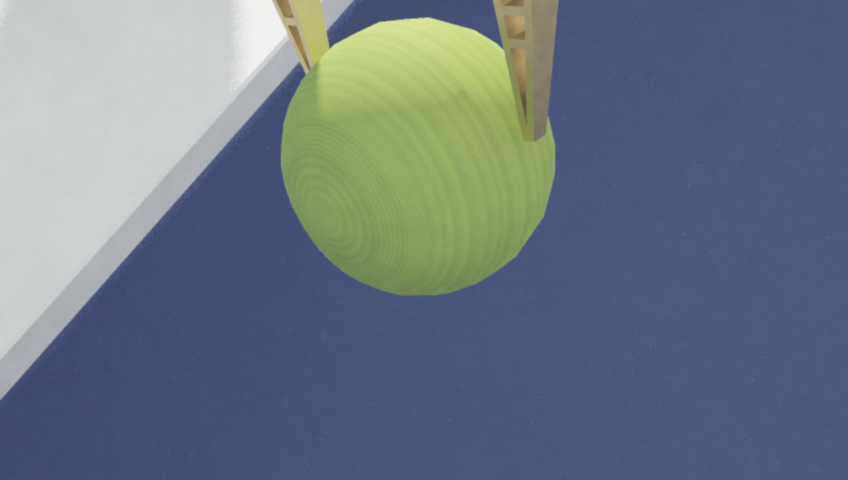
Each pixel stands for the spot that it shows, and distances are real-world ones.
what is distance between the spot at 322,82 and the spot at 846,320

105.7 cm

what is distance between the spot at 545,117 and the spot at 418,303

96.0 cm

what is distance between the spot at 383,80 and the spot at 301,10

6.0 cm

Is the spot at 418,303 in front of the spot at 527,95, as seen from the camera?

no

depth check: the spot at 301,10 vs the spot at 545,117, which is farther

the spot at 301,10

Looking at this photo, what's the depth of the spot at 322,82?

27.5 cm

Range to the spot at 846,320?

117.9 cm

